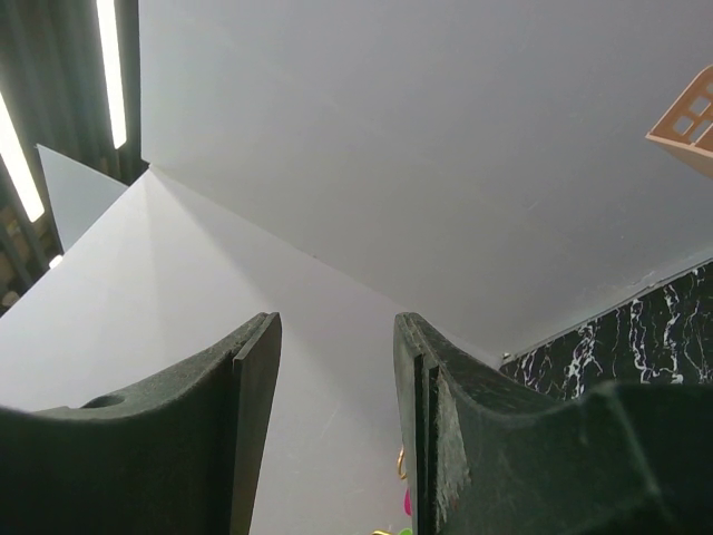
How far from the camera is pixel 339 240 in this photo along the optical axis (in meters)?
0.96

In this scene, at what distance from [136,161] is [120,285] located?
103.73 inches

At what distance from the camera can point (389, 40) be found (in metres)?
0.61

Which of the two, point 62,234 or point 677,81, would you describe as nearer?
point 677,81

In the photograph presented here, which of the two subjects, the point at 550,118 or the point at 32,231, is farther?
the point at 32,231

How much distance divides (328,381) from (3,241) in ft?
8.17

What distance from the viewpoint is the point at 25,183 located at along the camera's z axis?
2.33 metres

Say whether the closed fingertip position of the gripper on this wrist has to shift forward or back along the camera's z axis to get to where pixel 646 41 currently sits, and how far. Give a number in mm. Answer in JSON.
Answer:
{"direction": "forward", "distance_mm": 354}

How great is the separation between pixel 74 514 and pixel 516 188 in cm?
74.3

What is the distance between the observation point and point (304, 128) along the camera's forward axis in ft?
2.56

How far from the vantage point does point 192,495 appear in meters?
0.07

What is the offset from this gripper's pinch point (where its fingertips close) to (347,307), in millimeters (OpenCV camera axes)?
(-15, 64, 850)

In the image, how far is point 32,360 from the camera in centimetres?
75.2

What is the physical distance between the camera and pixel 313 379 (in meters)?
0.90

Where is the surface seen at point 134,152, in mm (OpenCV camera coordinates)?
(-1559, -835, 3040)

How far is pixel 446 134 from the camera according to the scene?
68.7 centimetres

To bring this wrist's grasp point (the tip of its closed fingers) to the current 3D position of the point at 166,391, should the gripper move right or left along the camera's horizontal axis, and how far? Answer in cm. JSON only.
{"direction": "left", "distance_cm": 2.6}

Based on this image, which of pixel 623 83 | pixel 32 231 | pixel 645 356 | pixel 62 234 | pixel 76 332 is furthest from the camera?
pixel 32 231

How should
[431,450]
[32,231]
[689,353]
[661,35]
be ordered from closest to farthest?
[431,450] < [661,35] < [689,353] < [32,231]

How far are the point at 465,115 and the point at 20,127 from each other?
257.4cm

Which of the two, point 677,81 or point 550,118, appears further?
point 550,118

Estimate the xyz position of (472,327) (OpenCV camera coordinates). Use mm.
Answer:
(269, 129, 1019)

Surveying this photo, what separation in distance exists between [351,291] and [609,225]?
54.4 centimetres

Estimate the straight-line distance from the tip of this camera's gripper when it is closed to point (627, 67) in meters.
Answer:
0.57

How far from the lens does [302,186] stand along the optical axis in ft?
2.91

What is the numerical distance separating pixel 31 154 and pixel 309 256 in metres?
2.23

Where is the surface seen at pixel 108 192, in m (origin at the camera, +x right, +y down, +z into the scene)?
(-0.626, -0.200, 1.094)
